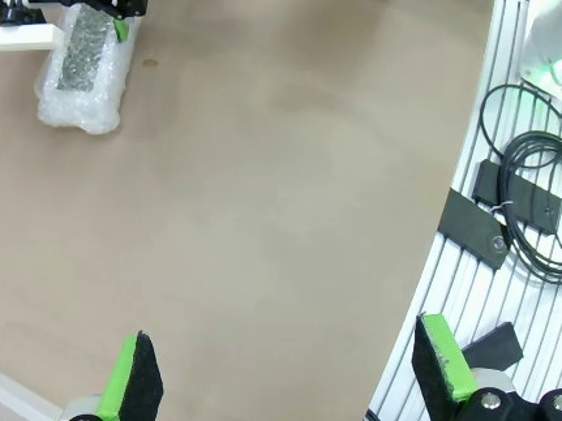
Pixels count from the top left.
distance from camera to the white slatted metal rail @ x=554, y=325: 619mm
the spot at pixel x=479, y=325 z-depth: 613mm
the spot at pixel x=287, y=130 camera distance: 489mm
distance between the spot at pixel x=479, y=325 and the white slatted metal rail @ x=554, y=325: 137mm
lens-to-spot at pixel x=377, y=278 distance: 467mm
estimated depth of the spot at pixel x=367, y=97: 505mm
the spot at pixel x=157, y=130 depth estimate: 478mm
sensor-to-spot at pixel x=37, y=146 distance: 464mm
